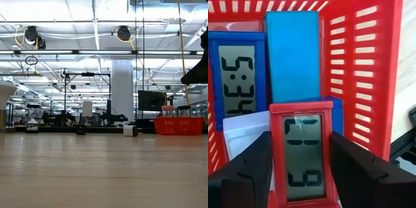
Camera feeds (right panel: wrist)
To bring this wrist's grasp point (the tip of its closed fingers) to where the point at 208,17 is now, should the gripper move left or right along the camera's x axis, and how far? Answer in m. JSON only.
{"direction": "left", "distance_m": 0.057}

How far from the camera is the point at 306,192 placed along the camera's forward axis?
96 mm

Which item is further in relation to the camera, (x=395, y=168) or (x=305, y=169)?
(x=305, y=169)

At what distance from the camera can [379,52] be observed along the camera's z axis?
0.106 metres

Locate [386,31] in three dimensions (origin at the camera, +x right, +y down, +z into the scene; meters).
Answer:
(0.037, -0.037, 0.101)

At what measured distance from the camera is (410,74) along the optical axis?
0.174m

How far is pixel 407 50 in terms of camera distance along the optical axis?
0.167 meters

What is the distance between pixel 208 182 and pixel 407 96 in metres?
0.179

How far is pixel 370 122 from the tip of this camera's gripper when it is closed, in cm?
4.4

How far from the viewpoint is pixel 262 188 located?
0.234 ft

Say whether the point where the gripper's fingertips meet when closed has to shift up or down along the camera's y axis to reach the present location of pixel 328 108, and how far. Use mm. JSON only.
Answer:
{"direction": "up", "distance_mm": 18}

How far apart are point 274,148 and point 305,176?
0.021m

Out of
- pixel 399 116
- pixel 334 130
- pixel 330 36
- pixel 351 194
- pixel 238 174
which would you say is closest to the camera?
pixel 238 174

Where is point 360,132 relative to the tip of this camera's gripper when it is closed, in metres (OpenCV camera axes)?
(0.038, -0.002, 0.017)

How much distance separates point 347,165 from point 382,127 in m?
0.042

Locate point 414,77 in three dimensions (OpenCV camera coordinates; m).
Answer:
(0.087, -0.023, 0.176)

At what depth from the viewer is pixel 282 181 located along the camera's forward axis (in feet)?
0.306

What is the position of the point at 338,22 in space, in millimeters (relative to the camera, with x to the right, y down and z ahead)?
(17, -55, 131)

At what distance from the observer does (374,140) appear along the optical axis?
11.9 centimetres

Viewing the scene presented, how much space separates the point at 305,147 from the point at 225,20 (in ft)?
0.314

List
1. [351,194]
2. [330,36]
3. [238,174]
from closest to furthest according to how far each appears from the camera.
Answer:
[238,174] → [351,194] → [330,36]

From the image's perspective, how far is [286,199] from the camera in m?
0.093

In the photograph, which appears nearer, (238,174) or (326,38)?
(238,174)

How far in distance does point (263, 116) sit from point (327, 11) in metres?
0.087

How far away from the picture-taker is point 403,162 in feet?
0.647

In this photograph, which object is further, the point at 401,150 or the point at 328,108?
the point at 401,150
